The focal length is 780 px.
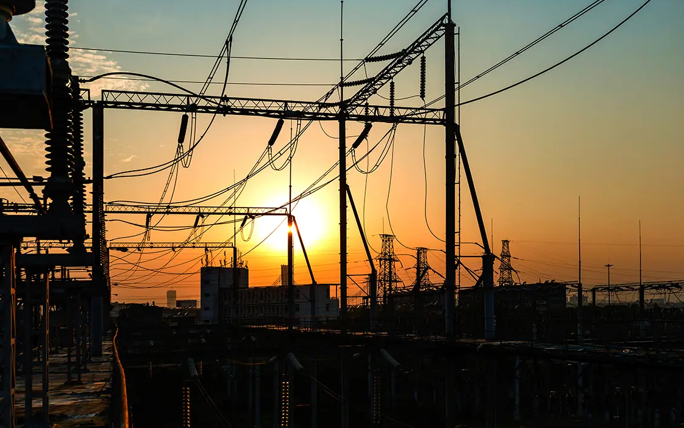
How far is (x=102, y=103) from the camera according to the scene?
27.9 m

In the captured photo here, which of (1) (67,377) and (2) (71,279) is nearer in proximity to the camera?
(1) (67,377)

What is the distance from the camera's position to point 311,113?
30.4m

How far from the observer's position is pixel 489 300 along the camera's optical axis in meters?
26.4

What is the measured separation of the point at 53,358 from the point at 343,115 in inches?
990

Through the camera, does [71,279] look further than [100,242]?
Yes

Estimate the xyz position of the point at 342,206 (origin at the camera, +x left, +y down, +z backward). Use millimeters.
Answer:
(-33, -357, -34251)

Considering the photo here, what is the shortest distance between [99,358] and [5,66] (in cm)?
3988

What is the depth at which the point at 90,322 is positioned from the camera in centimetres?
4345

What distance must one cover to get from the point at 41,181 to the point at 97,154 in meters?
17.9

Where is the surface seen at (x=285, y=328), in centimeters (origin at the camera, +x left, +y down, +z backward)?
(371, 741, -5063)

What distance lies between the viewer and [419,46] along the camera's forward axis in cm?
2882

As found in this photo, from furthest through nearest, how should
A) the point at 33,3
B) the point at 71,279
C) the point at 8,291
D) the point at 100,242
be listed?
1. the point at 71,279
2. the point at 100,242
3. the point at 8,291
4. the point at 33,3

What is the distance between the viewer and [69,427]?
1732 cm

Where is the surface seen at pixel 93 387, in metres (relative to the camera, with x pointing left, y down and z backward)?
(8.32, 5.79, -26.05)

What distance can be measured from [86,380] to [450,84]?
672 inches

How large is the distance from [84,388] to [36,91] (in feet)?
73.5

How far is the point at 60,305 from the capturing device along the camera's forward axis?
53795 mm

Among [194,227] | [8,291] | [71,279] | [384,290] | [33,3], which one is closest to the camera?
[33,3]

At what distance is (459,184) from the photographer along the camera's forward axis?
26.4 metres

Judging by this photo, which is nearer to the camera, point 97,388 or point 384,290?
point 97,388

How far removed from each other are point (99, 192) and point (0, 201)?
1389cm

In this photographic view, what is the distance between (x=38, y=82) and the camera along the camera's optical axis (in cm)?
555
